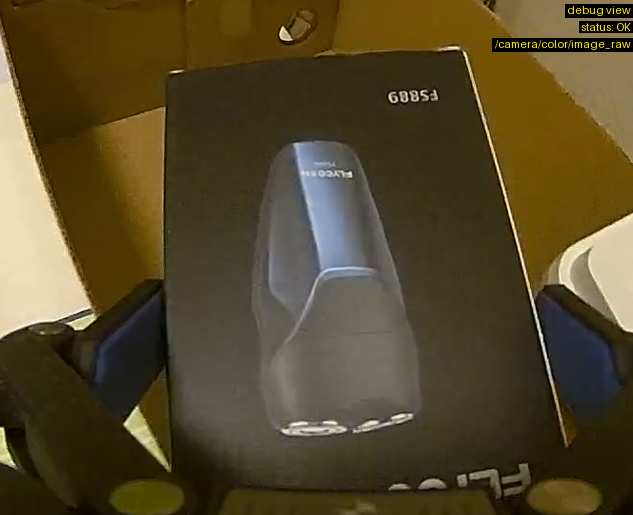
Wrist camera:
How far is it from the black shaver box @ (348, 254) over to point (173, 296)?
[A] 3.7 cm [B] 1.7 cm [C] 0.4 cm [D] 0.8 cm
A
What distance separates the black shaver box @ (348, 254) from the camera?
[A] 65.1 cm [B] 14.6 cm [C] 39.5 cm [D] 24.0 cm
B
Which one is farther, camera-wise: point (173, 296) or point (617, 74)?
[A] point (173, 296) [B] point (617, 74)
B
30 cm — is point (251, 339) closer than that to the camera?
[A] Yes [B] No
A
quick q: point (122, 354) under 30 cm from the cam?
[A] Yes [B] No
A
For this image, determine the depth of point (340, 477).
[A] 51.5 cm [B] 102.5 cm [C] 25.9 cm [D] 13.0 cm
D
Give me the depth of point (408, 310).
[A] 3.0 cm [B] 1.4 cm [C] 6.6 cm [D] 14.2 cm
D
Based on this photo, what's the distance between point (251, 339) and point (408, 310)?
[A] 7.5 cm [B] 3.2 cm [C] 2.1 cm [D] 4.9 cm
B
